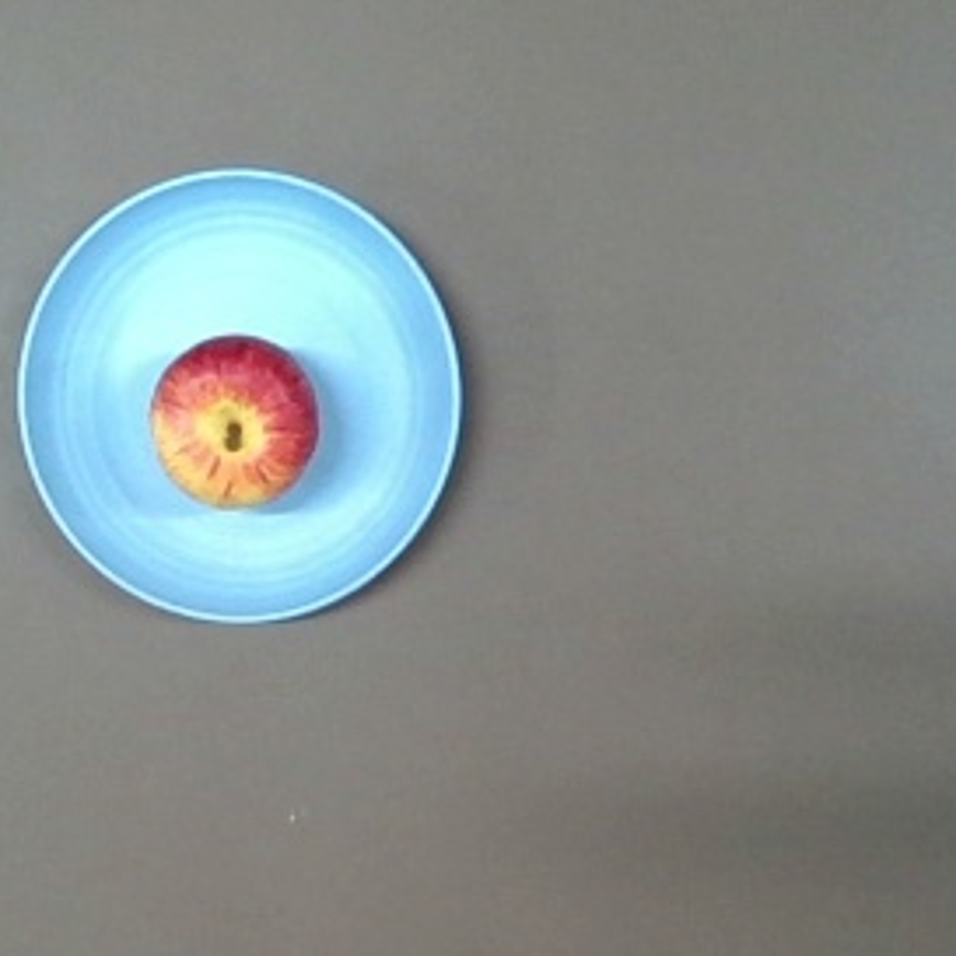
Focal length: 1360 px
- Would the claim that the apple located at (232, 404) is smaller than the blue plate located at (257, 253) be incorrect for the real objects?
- no
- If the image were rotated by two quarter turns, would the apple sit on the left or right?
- right
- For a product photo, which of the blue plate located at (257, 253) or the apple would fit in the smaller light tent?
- the apple
